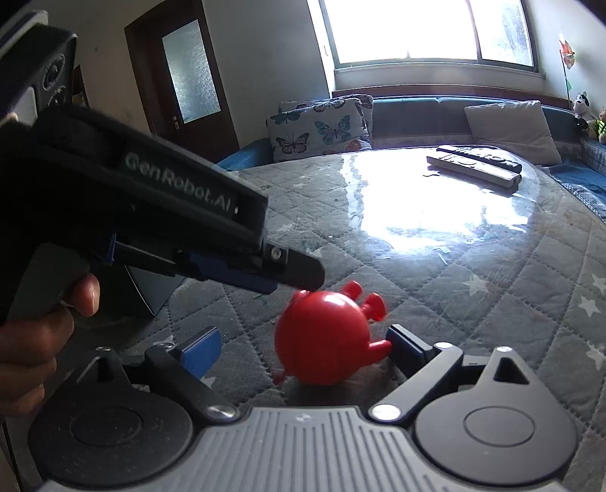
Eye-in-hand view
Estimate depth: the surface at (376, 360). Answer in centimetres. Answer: 12.0 cm, roughly.
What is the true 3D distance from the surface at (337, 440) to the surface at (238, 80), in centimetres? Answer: Roughly 224.3 cm.
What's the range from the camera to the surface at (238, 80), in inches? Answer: I'd estimate 68.5 in.
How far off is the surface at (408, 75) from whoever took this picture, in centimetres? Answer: It's about 189.7 cm away.
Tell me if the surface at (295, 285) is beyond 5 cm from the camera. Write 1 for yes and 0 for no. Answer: 1
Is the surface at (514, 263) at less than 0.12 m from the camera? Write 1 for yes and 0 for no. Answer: 0
